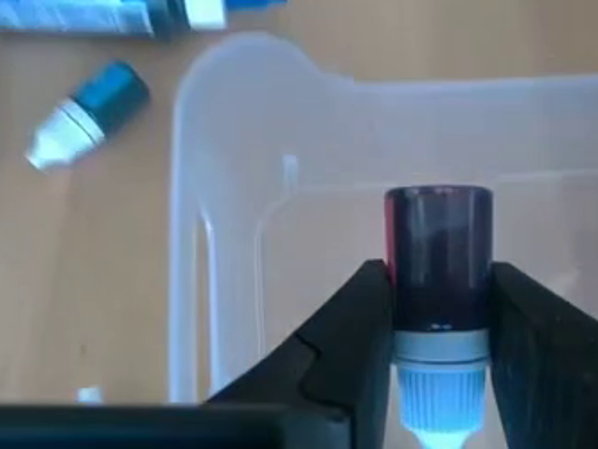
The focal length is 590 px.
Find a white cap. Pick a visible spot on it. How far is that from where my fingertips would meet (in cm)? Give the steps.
Where the fingertips would meet: at (438, 308), depth ≈ 10.9 cm
White cap: at (69, 133), depth ≈ 20.6 cm
Ahead = object depth - fingertip depth = 20.6 - 10.9 = 9.7 cm
Right of the fingertips ≈ -12.2 cm
Down from the fingertips ≈ -4.5 cm
Straight-line distance = √(ahead² + right² + down²) = √(9.7² + (-12.2)² + (-4.5)²) = 16.2 cm
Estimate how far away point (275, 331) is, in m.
0.20
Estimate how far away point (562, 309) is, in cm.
8.7
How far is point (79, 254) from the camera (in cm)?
20.3
